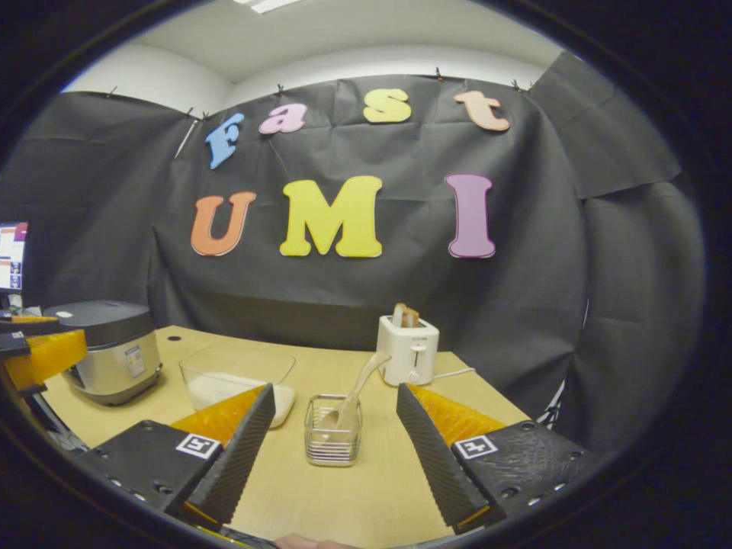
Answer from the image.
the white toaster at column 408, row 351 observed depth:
21.7in
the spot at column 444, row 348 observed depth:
30.5in
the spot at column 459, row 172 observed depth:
28.9in
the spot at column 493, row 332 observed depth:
28.2in
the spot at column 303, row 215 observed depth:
33.3in
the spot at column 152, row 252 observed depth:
34.8in
